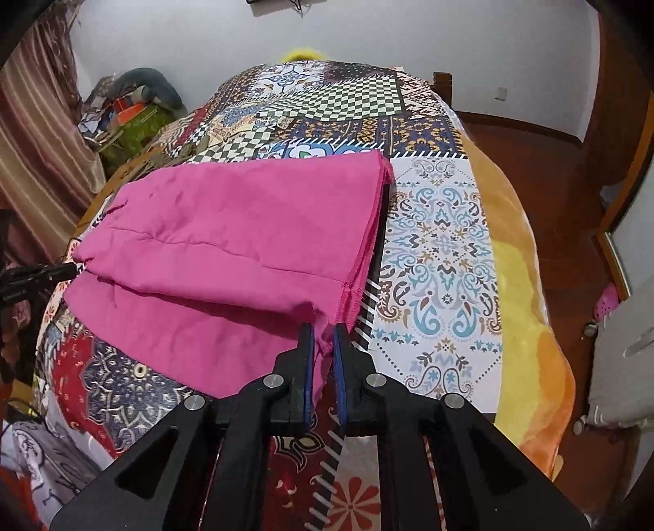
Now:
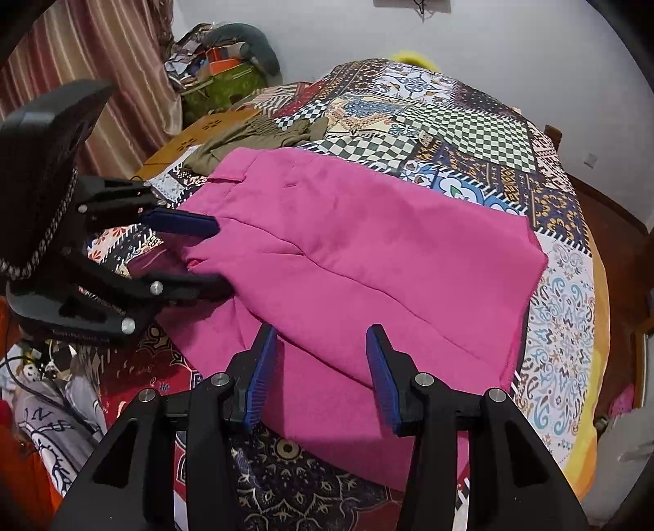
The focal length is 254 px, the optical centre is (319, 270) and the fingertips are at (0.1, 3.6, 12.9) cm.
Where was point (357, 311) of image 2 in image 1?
[188, 263]
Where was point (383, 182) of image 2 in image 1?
[218, 167]
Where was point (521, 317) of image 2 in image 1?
[367, 231]
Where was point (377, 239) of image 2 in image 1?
[211, 210]
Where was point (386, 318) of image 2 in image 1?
[208, 262]
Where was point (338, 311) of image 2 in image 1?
[171, 269]
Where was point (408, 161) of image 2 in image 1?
[262, 147]
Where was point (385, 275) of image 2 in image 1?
[211, 236]
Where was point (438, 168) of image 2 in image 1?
[288, 141]
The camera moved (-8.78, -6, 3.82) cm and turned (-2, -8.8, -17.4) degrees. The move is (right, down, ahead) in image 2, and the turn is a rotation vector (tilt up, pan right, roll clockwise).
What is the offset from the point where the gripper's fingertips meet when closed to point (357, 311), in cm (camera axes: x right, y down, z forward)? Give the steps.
In image 1: (188, 263)
Lens distortion: too large to triangulate
Depth: about 14.1 cm
Right of the camera = (x - centre x) * depth / focal length = (357 - 319) * 14.1 / 254 = 2.1 cm
Down from the camera = (y - centre y) * depth / focal length = (311 - 270) * 14.1 / 254 = 2.3 cm
From the fingertips = (right, down, depth) - fingertips = (2.1, 2.3, 14.1) - (0.1, 3.6, 12.9) = (2.0, -1.3, 1.2) cm
Between the fingers? maybe
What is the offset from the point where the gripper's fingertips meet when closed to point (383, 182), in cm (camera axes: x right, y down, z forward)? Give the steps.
In image 1: (218, 167)
Lens distortion: too large to triangulate
Depth: about 19.6 cm
Right of the camera: about 5.3 cm
Down from the camera: about -7.3 cm
From the fingertips = (right, down, depth) - fingertips = (5.3, -7.3, 19.6) - (0.1, 3.6, 12.9) = (5.2, -10.9, 6.7) cm
Between the fingers? no
